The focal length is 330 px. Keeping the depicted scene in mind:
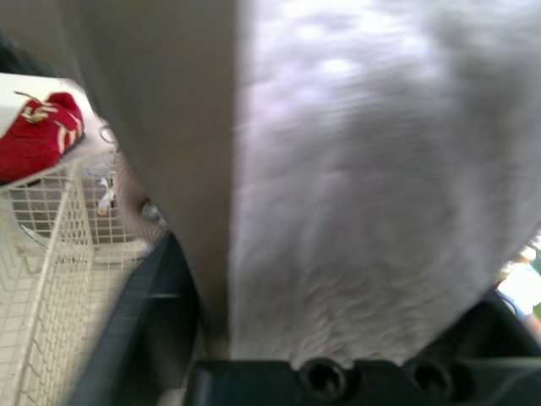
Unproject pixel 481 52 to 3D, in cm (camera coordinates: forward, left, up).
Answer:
(6.1, -4.0, 2.9)

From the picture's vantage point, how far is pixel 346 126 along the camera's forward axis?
63 mm

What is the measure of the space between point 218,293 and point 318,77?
45 mm

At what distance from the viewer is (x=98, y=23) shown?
6.2 centimetres

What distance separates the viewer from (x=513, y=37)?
61 millimetres

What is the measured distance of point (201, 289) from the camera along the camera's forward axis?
0.064m

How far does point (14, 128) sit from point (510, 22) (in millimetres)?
554

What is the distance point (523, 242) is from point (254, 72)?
0.214ft

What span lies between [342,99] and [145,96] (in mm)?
38

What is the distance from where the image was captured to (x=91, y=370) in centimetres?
6.3

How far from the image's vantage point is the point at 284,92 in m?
0.063

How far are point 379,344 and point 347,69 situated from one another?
5.5 centimetres

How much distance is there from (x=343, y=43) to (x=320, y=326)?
5.5cm

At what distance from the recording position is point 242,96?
0.205ft

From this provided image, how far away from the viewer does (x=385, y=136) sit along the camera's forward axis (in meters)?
0.063

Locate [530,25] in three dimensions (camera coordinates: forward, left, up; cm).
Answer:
(6.3, -5.0, 3.5)

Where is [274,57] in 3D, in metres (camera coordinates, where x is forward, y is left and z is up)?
(0.062, -0.001, 0.028)

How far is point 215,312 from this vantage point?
65 mm
